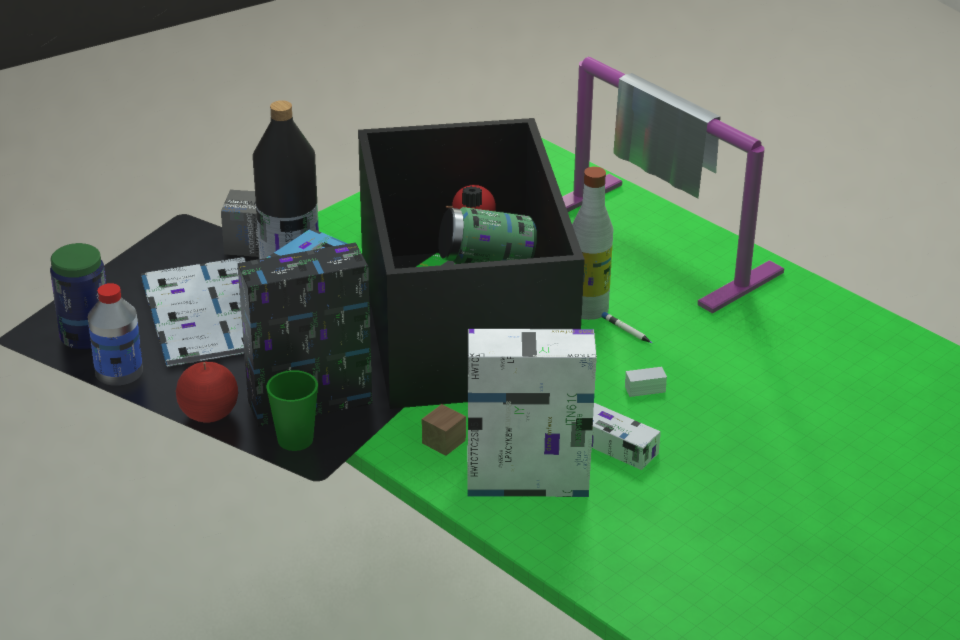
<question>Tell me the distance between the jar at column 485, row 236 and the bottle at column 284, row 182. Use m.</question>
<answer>Approx. 0.30 m</answer>
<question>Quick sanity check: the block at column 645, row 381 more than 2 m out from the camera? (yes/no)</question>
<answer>Yes</answer>
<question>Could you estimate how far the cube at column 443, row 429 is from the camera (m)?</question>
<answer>Approx. 2.48 m</answer>
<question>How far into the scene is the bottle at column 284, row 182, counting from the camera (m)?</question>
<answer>Approx. 2.64 m</answer>
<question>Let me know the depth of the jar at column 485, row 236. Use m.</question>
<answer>Approx. 2.56 m</answer>
